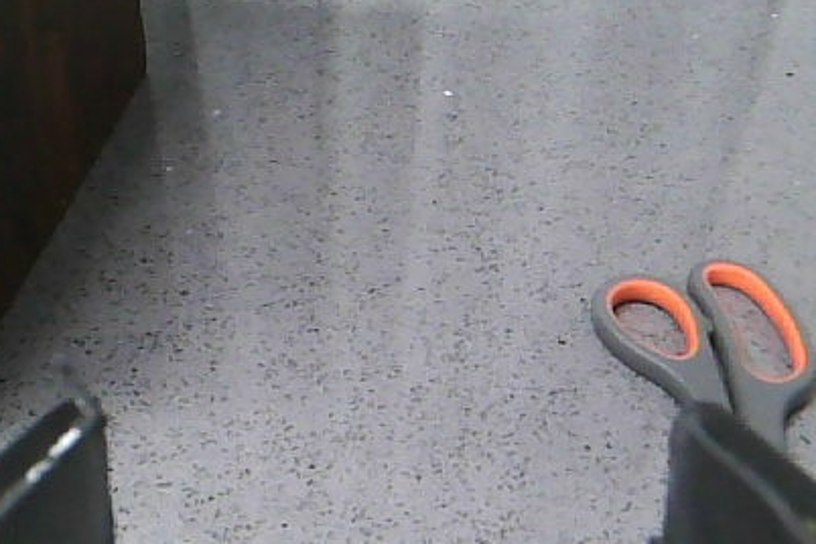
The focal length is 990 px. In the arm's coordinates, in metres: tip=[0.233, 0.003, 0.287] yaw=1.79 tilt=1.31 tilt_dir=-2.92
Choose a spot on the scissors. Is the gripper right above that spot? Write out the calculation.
Scissors: at (711, 370)
Spot straight below the gripper: below the image
Offset right in the image ≈ 0.110 m
Offset up in the image ≈ 0.174 m
Image right, in the arm's axes = (cos(yaw), sin(yaw)) = (cos(1.79), sin(1.79)) = (-0.217, 0.976)
Image up, in the arm's axes = (-sin(yaw), cos(yaw)) = (-0.976, -0.217)
Move = offset right · image right + offset up · image up = 0.110 · (-0.217, 0.976) + 0.174 · (-0.976, -0.217) = (-0.194, 0.070) m
New position = tip + move = (0.233, 0.003) + (-0.194, 0.070) = (0.039, 0.073) m
Length of the move = √((-0.194)² + 0.070²) = 0.206 m
Lined up (within 0.02 m)? 0.206 ≥ 0.02, so no
